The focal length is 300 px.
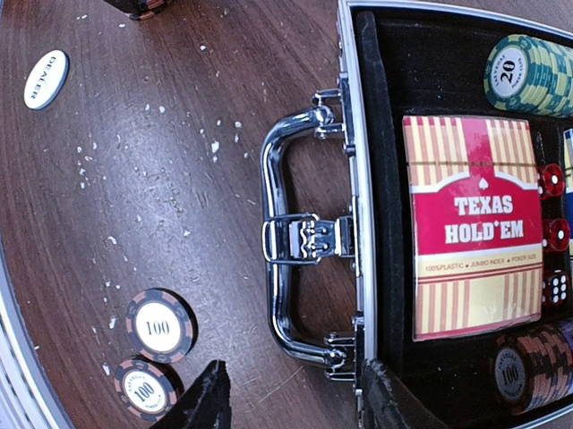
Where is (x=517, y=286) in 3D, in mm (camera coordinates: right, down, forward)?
(97, 32, 102)

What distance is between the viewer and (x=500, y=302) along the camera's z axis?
4.02 inches

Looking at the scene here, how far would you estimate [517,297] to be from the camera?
0.10m

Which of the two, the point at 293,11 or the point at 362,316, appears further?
the point at 293,11

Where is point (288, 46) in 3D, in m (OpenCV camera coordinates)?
(-0.001, -0.088, 0.144)

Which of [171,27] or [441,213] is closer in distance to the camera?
[441,213]

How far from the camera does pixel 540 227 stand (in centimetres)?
10.2

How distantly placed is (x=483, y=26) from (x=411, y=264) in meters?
0.12

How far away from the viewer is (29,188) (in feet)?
0.50

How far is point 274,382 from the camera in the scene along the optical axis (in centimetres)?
13.3

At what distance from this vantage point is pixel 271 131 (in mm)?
130

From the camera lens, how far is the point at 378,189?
0.10 metres

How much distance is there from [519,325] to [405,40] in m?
0.14

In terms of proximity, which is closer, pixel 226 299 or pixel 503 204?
pixel 503 204

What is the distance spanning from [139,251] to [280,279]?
0.250 feet

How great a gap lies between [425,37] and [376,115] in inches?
2.44

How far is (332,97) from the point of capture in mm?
112
